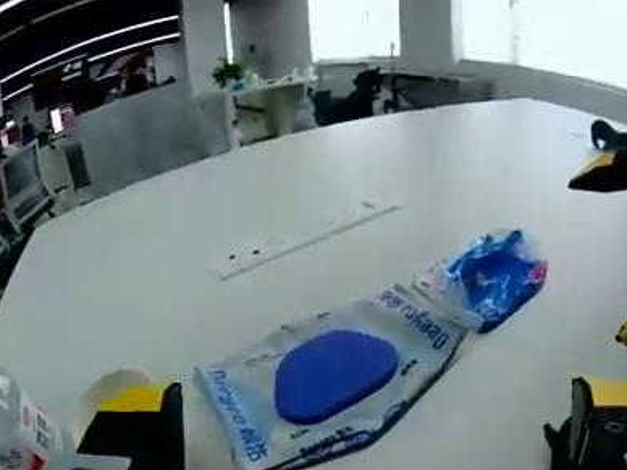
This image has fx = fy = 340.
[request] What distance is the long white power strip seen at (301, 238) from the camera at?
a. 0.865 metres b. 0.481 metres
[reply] b.
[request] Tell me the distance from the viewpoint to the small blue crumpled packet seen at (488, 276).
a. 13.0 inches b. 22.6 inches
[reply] a.
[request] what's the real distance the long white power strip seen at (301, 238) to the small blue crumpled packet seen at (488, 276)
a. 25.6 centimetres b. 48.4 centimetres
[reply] a.
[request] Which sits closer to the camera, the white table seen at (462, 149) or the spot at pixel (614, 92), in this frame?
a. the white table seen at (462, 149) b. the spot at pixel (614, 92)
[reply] a.
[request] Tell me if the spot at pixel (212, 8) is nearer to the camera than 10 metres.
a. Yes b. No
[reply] a.
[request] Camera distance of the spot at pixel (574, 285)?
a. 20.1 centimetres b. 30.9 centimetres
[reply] b.
